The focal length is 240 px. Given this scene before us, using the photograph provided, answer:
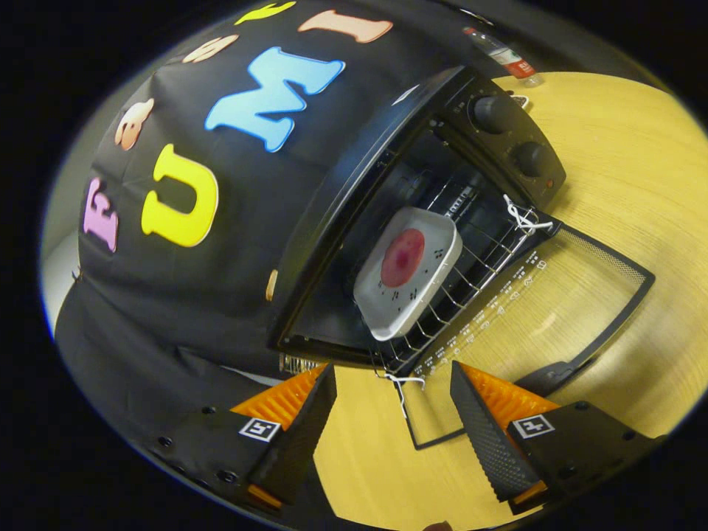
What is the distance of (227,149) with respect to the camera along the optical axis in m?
0.546

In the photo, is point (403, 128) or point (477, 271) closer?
point (403, 128)

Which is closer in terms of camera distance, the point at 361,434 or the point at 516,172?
the point at 516,172

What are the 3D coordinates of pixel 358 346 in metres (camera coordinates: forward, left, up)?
(0.259, -0.003, -0.105)

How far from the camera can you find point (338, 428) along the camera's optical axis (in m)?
0.372

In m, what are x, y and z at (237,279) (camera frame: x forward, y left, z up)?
(0.741, 0.393, -0.050)

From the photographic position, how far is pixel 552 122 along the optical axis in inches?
8.08

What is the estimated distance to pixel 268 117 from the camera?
1.676 feet

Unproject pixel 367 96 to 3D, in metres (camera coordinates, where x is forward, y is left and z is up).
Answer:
(0.492, -0.008, 0.518)

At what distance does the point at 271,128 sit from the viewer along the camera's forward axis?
0.529 metres

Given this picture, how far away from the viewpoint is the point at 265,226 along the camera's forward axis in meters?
0.671

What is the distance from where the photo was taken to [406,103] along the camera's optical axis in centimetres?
15.1

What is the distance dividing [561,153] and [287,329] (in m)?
0.394

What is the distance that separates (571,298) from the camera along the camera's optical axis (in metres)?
0.141

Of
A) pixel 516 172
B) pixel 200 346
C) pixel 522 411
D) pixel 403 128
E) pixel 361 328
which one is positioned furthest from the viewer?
pixel 200 346

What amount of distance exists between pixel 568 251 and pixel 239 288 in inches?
33.30

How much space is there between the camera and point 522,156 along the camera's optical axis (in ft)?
0.474

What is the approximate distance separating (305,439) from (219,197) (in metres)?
0.729

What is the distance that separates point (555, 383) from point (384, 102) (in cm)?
72.1

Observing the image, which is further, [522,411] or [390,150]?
[390,150]

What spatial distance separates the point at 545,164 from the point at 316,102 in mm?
600

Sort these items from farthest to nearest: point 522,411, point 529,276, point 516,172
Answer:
point 529,276 → point 516,172 → point 522,411

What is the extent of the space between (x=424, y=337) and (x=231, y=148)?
0.708 metres
